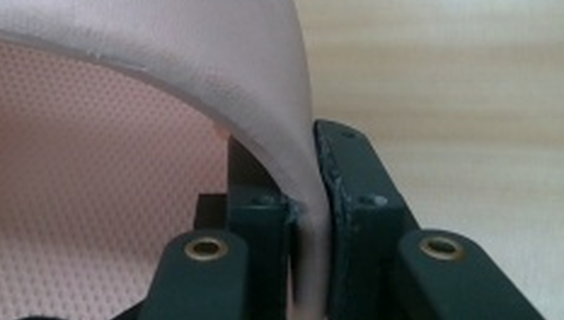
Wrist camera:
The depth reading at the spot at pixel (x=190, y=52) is 72 millimetres.
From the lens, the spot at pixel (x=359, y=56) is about 229 millimetres away.
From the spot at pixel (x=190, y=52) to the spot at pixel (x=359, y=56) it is 167 millimetres.
